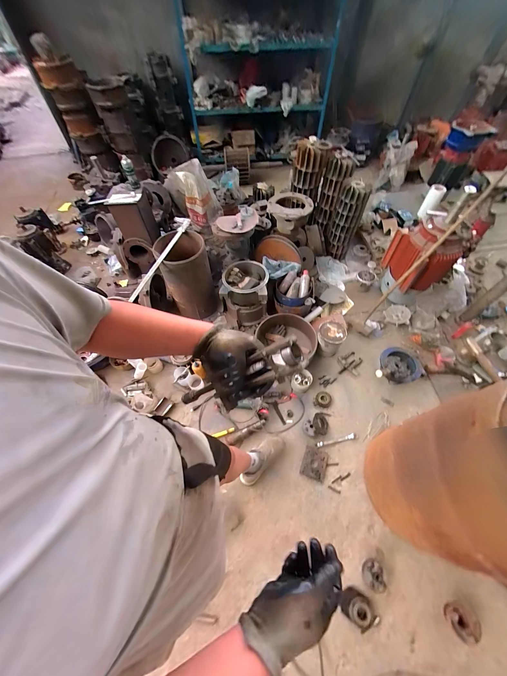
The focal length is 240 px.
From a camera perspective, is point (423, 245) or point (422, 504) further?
point (423, 245)

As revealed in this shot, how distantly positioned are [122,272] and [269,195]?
1505mm

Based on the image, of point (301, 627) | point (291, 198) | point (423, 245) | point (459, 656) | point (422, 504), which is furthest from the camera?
point (291, 198)

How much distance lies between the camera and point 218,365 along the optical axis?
0.47 metres

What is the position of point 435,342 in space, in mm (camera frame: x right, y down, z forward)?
(1295, 35, 1725)

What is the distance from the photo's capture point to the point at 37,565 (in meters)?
0.17

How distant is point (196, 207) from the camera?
1.92m

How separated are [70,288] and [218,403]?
132.8cm

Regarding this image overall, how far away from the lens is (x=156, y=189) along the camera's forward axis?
232.8 centimetres

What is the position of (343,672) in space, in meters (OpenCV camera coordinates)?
(0.376, 1.396, 1.014)

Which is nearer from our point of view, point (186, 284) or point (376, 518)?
point (376, 518)

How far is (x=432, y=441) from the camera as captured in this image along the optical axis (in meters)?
0.90

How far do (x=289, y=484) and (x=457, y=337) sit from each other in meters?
1.64

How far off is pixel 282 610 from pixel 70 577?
284mm

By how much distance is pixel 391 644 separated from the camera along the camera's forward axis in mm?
1047

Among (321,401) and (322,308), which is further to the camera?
(322,308)

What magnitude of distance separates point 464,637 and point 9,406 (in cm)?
181.0

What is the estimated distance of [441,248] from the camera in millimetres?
1532

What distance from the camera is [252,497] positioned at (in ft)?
4.31

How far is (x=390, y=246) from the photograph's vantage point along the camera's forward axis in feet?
6.35

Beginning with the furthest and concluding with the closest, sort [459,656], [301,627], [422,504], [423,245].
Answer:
[423,245], [459,656], [422,504], [301,627]

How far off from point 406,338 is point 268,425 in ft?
3.99

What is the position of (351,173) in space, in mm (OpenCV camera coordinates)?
(713, -1198, 1774)
